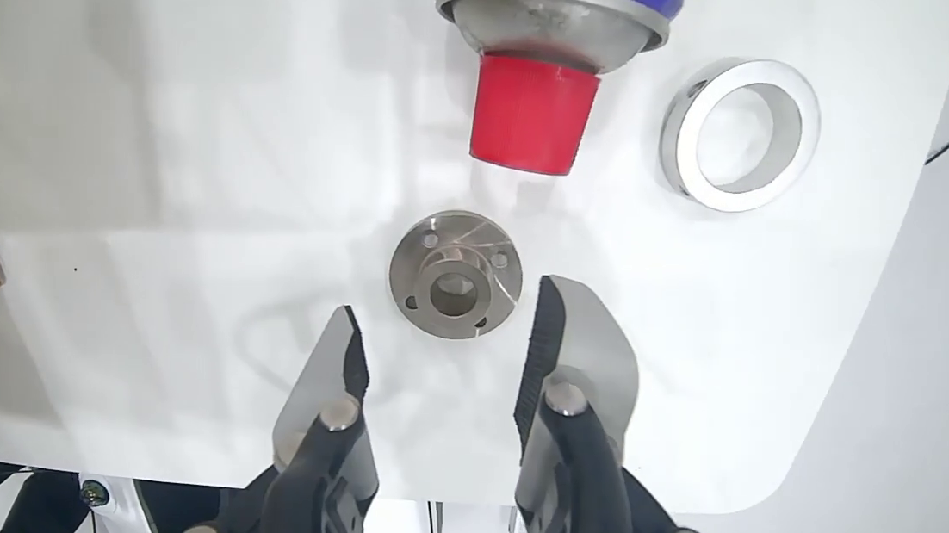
- Which one is more distant from the lens: the small metal flange or the red cap?
- The small metal flange, by depth.
- Width across the red cap, please. (in mm)
- 32 millimetres wide.
